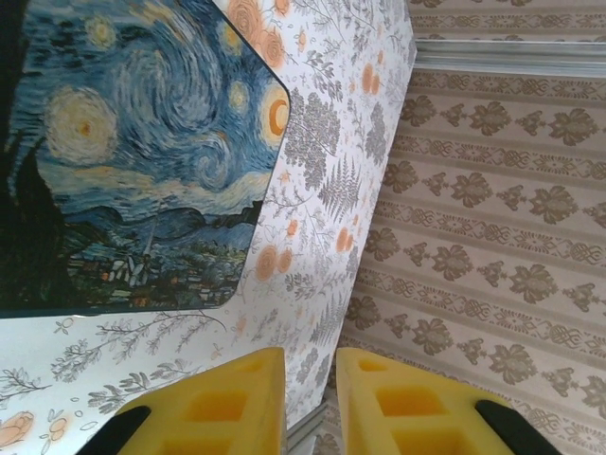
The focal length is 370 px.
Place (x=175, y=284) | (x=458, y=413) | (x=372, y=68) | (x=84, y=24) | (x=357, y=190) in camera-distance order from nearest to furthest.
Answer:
1. (x=458, y=413)
2. (x=84, y=24)
3. (x=175, y=284)
4. (x=372, y=68)
5. (x=357, y=190)

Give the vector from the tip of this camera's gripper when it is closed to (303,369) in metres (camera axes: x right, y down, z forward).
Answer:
(-0.006, 0.182, 0.471)

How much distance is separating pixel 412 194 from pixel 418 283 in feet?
0.57

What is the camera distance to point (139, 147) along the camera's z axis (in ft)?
0.43

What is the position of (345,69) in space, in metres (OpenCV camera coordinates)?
(0.047, -0.192, 0.447)

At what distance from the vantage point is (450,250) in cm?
68.8

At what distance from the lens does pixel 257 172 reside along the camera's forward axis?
0.660 ft

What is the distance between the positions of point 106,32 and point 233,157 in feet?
0.26

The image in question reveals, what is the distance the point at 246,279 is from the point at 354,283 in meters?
0.42

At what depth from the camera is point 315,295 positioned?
0.54m

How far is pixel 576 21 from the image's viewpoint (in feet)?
1.92

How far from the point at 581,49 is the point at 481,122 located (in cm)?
18.7

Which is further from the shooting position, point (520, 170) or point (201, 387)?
point (520, 170)

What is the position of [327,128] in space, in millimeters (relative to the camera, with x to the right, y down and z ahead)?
(25, -118, 438)

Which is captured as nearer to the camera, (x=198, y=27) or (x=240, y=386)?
(x=240, y=386)

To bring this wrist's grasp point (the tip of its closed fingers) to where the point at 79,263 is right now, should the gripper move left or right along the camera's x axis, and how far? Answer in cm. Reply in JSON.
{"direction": "left", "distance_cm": 7.8}

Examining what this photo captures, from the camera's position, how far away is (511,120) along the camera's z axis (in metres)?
0.68

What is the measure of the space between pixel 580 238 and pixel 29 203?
0.74m

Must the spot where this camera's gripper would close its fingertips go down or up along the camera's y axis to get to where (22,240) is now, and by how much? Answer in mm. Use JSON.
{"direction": "up", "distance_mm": 31}

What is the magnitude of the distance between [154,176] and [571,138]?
0.73 m

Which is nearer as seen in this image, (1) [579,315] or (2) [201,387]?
(2) [201,387]

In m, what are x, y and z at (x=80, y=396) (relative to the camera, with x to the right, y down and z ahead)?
(-0.137, 0.103, 0.222)

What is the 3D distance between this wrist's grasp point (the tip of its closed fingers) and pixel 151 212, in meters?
0.09

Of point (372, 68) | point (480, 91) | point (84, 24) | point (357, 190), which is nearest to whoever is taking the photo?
point (84, 24)

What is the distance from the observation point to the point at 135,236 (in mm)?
140

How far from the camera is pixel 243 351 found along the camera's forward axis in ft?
1.27

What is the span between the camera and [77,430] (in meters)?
0.23
